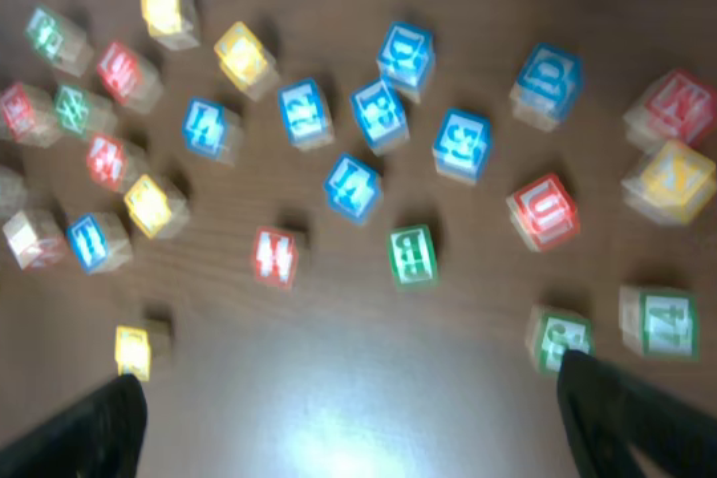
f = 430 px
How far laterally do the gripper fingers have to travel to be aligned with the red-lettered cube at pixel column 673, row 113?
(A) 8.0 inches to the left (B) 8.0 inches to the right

B

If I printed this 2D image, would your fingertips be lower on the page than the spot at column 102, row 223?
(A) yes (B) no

A

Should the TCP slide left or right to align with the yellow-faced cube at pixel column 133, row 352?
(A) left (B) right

A

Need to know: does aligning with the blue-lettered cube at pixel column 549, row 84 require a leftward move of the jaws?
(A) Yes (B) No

B

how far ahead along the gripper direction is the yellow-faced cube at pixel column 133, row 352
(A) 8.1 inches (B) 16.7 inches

A

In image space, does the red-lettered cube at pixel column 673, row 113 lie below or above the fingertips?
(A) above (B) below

A

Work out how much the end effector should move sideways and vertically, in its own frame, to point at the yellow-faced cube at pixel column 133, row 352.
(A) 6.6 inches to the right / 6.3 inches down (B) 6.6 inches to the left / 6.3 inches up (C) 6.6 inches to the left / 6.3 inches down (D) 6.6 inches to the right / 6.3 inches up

C

